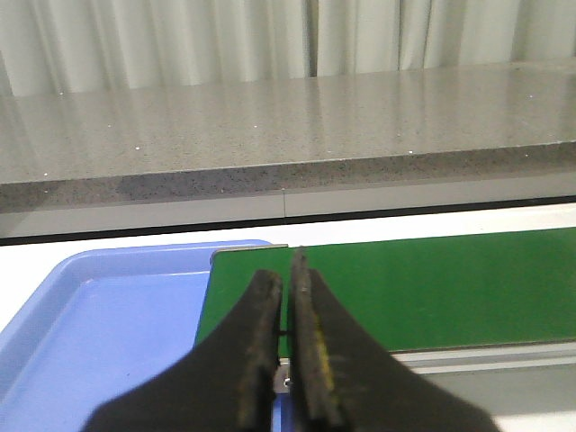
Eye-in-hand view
dist the surface at (279, 75) to the blue tray at (98, 333)? Roughly is fine. Don't use digits.

Thirty-three inches

What is the distance between the camera and the blue tray at (98, 333)? Roughly is fine. Don't use digits.

Eighteen inches

What distance is the surface at (473, 184) from the camera at? Roughly is fine. Don't use digits.

Twenty-four inches

Let me know the depth of the surface at (143, 217). Roughly is fine. Don't use digits.

Twenty-five inches

I'm wondering how far the surface at (60, 82) is from the surface at (473, 184). Roughly is fine. Don't use digits.

Forty-two inches

